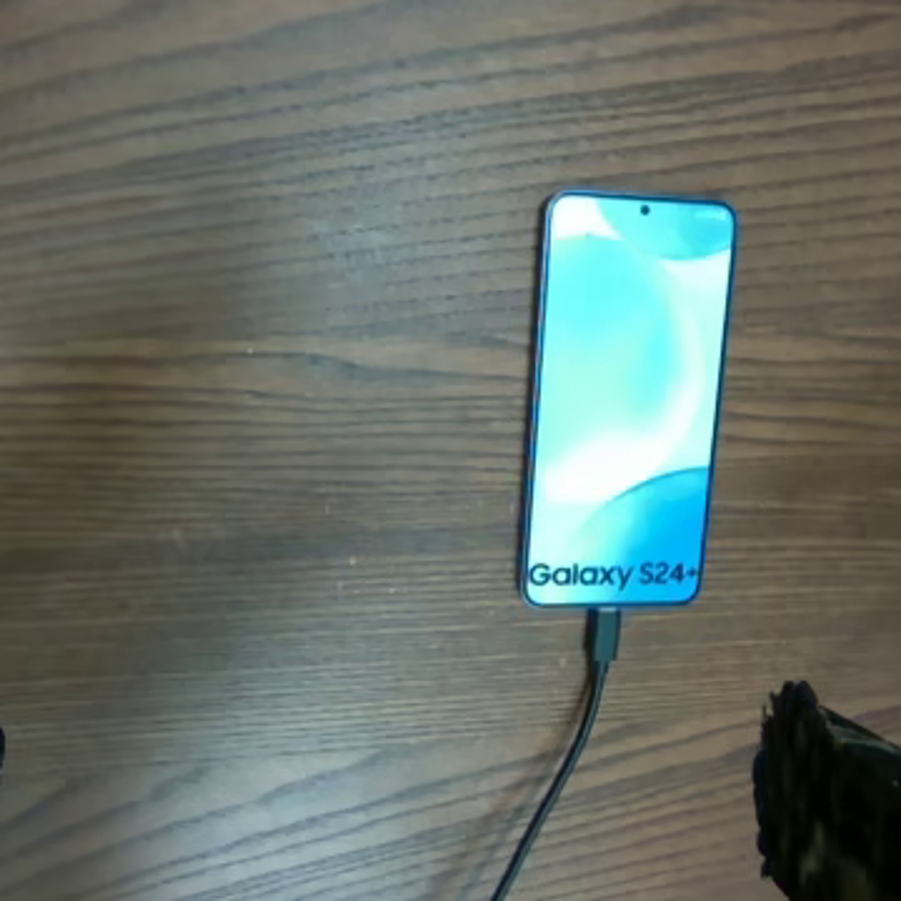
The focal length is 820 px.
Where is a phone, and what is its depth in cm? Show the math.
Location: (639, 251)
Opposite edges: (612, 607), (642, 195)
Span in pixels = √((642 − 612)² + (607 − 195)²) = 413 px
Actual span ≈ 15.7 cm
Depth = focal length × actual span / span in pixels = 820 × 15.7 / 413 = 31.2 cm
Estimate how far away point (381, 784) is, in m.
0.328
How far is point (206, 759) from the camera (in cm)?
31.5
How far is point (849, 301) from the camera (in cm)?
32.6
